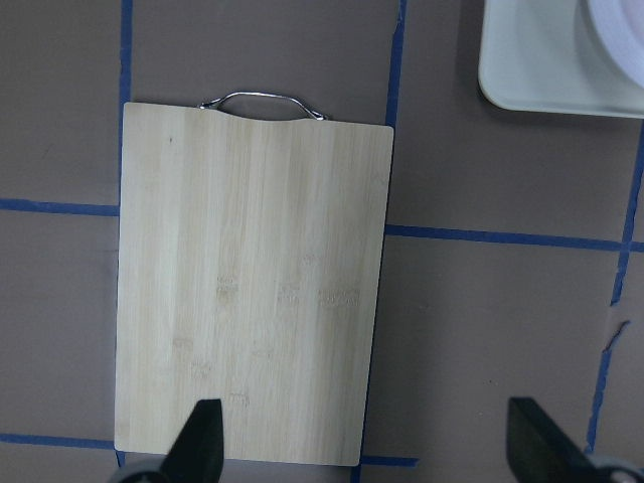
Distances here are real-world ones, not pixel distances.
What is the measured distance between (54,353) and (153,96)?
26.8 centimetres

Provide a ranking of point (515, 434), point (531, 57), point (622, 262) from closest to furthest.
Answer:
1. point (515, 434)
2. point (531, 57)
3. point (622, 262)

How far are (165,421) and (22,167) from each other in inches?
10.84

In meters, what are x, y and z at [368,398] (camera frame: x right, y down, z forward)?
(0.044, 0.156, 0.468)

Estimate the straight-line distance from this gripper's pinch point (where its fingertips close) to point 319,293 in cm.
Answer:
28.4

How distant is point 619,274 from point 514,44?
24.1cm

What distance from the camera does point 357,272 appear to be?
1.451 ft

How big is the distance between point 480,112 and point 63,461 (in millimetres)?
537

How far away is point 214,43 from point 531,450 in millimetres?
406

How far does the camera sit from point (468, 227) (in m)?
0.447

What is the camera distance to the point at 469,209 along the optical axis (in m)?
0.444

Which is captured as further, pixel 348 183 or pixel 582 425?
pixel 582 425

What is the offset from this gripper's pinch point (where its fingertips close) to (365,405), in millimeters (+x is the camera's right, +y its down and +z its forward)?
(29, 105, 308)

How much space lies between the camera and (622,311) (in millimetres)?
457

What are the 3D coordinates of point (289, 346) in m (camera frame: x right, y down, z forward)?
(-0.034, 0.100, 0.450)

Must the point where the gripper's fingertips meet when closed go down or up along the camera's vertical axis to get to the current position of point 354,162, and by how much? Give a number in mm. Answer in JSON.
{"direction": "up", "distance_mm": 132}

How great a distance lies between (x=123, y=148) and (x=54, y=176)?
7.4 cm

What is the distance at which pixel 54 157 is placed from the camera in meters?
0.431

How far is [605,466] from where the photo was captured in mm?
479

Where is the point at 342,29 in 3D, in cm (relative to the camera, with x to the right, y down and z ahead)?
(1.6, -19.2, 41.9)

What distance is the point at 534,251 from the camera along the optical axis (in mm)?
449

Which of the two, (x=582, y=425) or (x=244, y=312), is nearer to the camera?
(x=244, y=312)

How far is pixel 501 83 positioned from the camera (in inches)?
16.68

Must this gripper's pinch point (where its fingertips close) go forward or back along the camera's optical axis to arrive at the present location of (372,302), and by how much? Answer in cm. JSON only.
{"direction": "forward", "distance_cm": 28.6}

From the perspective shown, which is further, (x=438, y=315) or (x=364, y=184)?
(x=438, y=315)

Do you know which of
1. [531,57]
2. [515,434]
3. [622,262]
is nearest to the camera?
[515,434]

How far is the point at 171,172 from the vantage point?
0.425m
